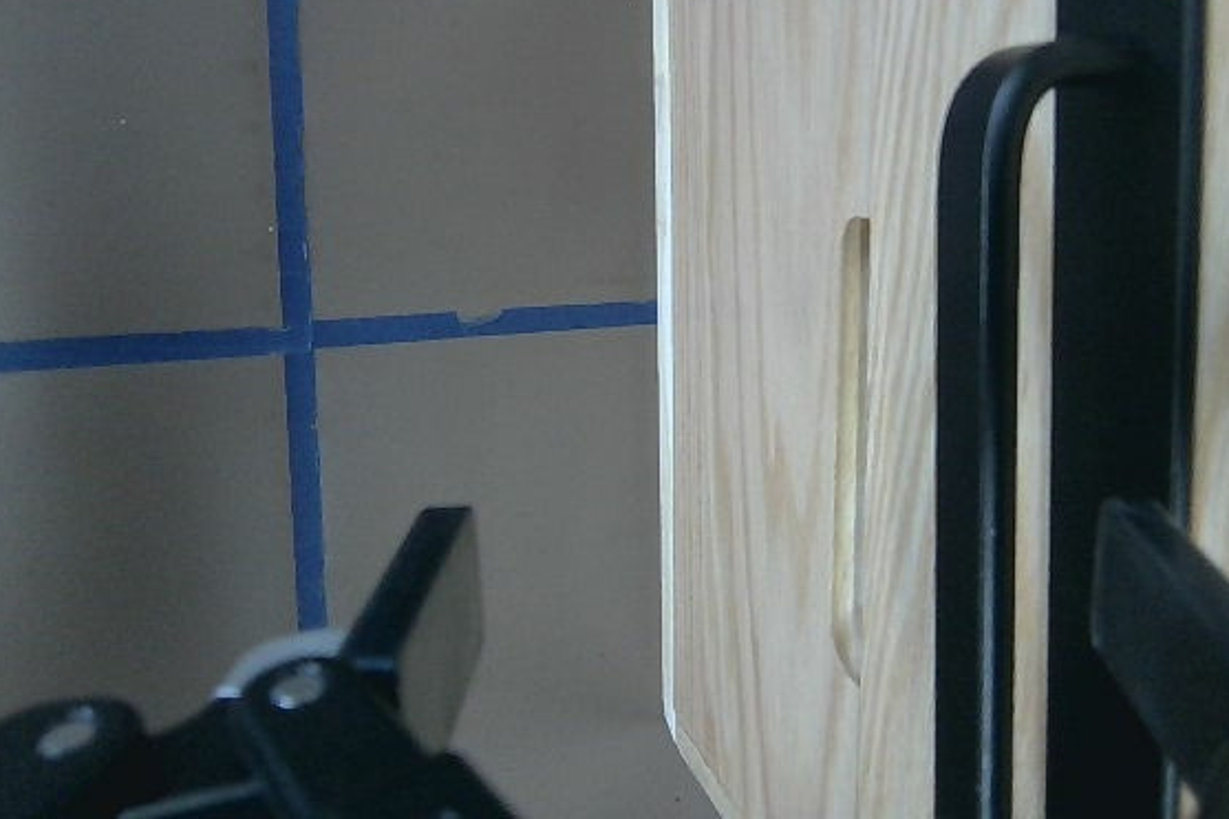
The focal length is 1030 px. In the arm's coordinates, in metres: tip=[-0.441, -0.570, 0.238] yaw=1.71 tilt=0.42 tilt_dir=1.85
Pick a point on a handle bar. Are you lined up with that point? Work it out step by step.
Handle bar: at (980, 424)
Spot straight below the gripper: (497, 309)
Error right in the picture ~ 0.024 m
Error up in the picture ~ 0.019 m (as if seen from straight overhead; perspective puts the point's pixel below the landing spot)
Picture right, in the arm's axes = (cos(yaw), sin(yaw)) = (cos(1.71), sin(1.71)) = (-0.139, 0.990)
Picture up, in the arm's axes = (-sin(yaw), cos(yaw)) = (-0.990, -0.139)
Move = error right * picture right + error up * picture up = 0.024 * (-0.139, 0.990) + 0.019 * (-0.990, -0.139) = (-0.022, 0.021) m
New position = tip + move = (-0.441, -0.570) + (-0.022, 0.021) = (-0.463, -0.549) m
Distance to move = sqrt((-0.022)**2 + 0.021**2) = 0.030 m
Lined up (within 0.02 m)? 0.030 >= 0.02, so no
